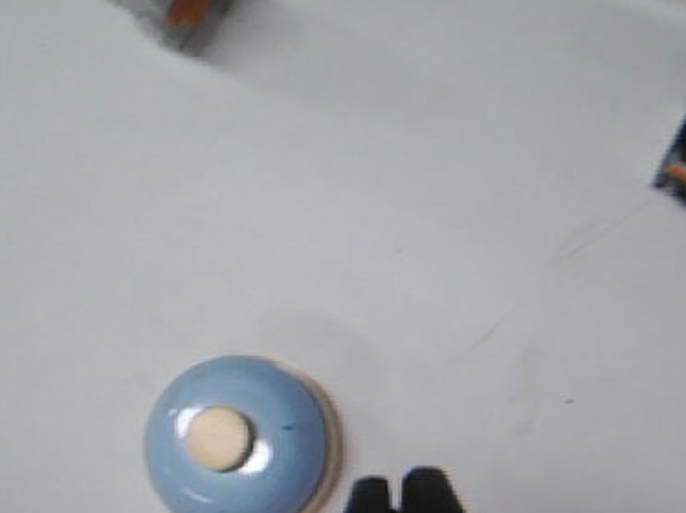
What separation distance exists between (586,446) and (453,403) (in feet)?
0.154

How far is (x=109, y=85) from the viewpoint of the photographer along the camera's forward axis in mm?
361

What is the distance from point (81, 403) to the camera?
325 mm

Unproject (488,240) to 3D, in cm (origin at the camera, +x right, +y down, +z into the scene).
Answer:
(5.3, -0.6, 32.6)

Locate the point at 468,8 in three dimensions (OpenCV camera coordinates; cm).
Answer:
(4.9, -9.6, 35.3)

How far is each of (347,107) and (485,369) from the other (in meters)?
0.113

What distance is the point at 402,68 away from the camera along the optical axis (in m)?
0.349

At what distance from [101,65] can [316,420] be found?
0.169 m

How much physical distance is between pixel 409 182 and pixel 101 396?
5.33 inches

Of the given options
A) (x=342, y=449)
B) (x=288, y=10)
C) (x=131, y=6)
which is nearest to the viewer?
(x=342, y=449)

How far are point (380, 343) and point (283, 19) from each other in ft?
0.444

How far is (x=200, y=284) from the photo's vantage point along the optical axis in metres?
0.333

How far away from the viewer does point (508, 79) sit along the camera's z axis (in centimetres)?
34.2

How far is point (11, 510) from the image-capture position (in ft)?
1.040

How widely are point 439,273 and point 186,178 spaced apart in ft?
0.336

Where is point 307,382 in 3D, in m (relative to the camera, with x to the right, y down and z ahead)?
(-0.013, 0.044, 0.317)

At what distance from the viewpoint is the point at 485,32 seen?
34.9 centimetres

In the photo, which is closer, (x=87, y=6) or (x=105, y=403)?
(x=105, y=403)

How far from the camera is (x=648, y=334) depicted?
0.310 m

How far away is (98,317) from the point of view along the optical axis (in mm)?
334

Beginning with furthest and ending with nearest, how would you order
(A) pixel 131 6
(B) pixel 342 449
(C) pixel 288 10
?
(C) pixel 288 10 → (A) pixel 131 6 → (B) pixel 342 449

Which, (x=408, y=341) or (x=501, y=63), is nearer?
(x=408, y=341)
